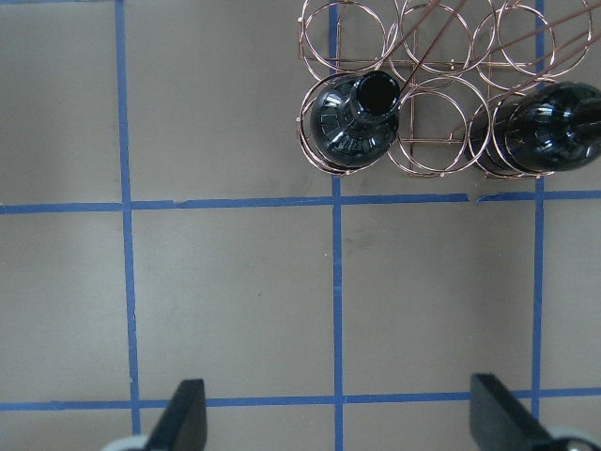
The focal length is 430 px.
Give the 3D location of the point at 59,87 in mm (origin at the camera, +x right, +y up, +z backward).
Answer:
(-282, 154, -495)

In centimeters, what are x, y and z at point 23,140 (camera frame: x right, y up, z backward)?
(-32.7, 9.5, -49.9)

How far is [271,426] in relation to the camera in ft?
1.720

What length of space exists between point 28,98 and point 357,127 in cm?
40.6

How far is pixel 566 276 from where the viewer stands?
0.513m

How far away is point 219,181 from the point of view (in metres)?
0.503

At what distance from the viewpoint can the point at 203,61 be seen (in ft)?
1.619

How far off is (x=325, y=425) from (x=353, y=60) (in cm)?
43.1

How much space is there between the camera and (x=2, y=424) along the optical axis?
52.3cm

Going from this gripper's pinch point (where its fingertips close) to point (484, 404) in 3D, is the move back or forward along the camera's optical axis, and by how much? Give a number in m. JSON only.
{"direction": "back", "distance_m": 0.026}

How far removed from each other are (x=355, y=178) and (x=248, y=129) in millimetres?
136

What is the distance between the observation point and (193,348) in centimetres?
51.7

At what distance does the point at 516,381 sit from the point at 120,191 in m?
0.521

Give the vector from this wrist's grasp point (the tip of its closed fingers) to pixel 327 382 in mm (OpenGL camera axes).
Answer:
(14, -132, -361)

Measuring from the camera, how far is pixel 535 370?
0.521 meters

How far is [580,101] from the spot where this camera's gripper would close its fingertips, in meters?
0.298

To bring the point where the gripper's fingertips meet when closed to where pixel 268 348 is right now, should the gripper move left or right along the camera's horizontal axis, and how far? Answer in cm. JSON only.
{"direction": "left", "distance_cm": 5.6}

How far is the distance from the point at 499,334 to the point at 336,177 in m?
0.270

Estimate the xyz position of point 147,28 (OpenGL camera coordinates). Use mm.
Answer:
(-179, 220, -490)

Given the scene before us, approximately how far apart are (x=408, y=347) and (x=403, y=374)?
3.4 cm

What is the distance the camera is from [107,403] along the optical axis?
521mm

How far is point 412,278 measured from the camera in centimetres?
51.2
